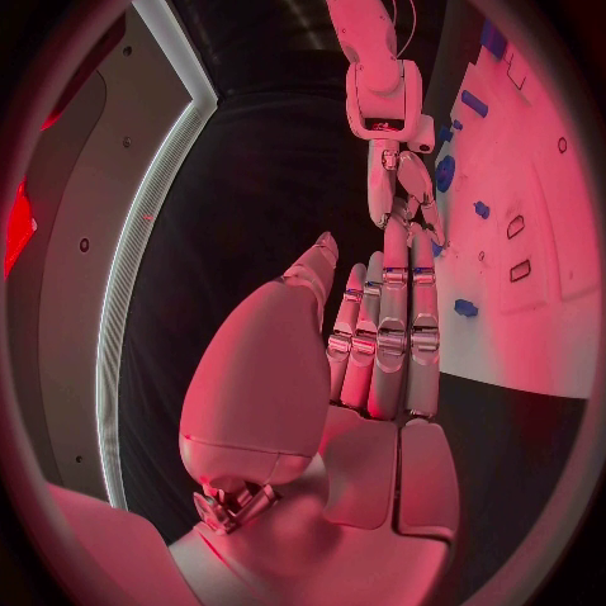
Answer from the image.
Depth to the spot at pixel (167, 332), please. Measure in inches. I'd estimate 28.4 in.
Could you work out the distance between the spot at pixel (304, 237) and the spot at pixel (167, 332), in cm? Looks like 77.3 cm.
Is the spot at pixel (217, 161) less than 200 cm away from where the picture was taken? Yes
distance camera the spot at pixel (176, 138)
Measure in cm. Maybe 87.1 cm.
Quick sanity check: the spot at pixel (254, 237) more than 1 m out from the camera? No
